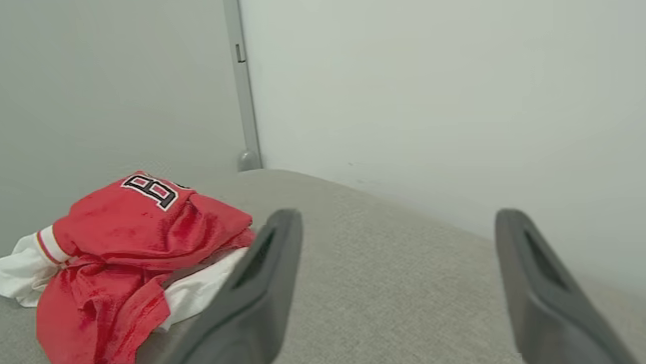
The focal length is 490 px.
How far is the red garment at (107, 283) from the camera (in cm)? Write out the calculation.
True size: about 17.1 cm
Edge pixels: (47, 354), (190, 189)
Size in pixels = sqrt((190 - 47)^2 + (354 - 189)^2) = 218 px
Distance = focal length * true size / size in pixels = 490 * 17.1 / 218 = 38.4 cm
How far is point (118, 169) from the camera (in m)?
0.832
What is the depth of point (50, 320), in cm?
35.0
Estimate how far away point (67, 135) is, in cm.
75.4
